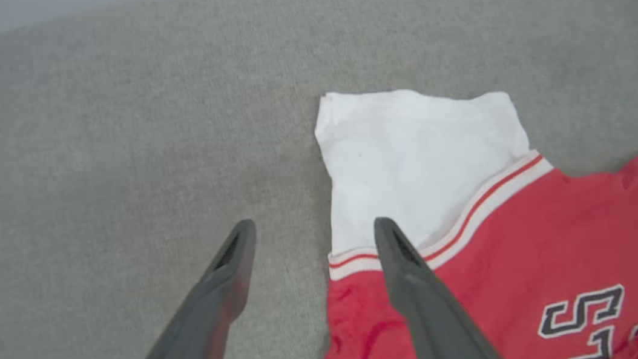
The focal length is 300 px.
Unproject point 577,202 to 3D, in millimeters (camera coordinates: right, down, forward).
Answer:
(197, 17, 219)

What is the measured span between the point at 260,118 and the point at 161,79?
9.3cm

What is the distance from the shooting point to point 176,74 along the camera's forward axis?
246 millimetres

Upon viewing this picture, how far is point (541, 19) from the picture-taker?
0.26 m

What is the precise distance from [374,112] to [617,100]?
0.22 metres

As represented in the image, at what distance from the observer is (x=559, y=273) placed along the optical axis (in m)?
0.21

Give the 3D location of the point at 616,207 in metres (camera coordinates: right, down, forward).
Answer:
(0.230, 0.022, 0.220)

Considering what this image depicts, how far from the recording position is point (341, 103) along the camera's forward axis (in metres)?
0.23

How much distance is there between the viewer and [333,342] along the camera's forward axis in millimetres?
197

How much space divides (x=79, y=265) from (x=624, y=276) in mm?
407

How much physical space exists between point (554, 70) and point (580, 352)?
0.23 metres

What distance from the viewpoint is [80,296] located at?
210 mm

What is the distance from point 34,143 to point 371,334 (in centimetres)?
30.8

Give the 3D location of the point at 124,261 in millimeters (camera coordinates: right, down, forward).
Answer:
(-141, 60, 213)

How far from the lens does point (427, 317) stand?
67mm

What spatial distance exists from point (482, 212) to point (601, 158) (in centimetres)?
11.7

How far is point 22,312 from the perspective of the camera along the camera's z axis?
0.21m

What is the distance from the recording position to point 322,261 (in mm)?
210

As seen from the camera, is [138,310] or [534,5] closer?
[138,310]
